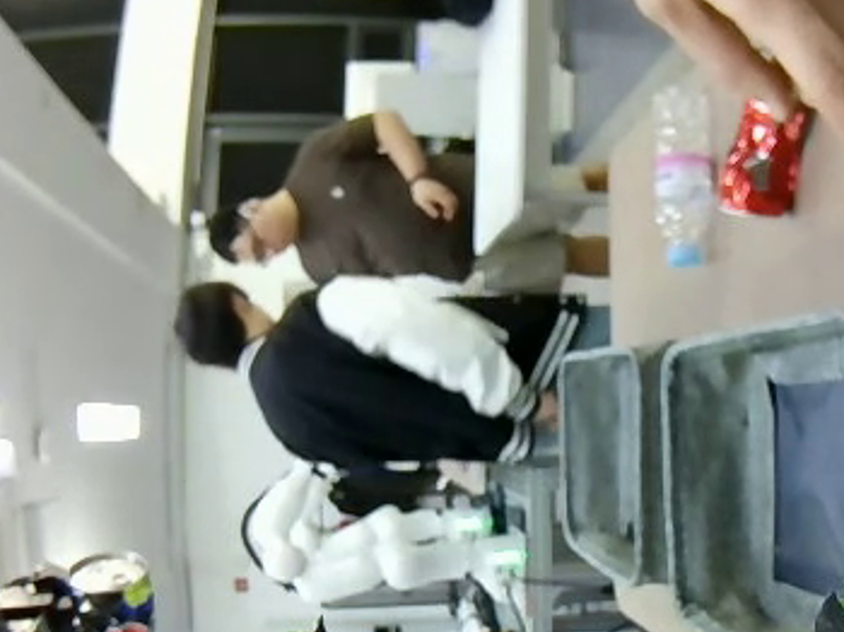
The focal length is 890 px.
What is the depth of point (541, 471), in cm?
242.9
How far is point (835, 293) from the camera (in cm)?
59.9
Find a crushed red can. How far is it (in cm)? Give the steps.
Location: (758, 184)
Opposite edges: (730, 151), (799, 165)
Size in the image = sqrt((799 - 730)^2 + (165 - 151)^2) = 70 px
Real size ≈ 5.3 cm
Distance from the camera = focal length * real size / size in the image = 890 * 5.3 / 70 = 67.4 cm
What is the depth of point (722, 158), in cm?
77.4
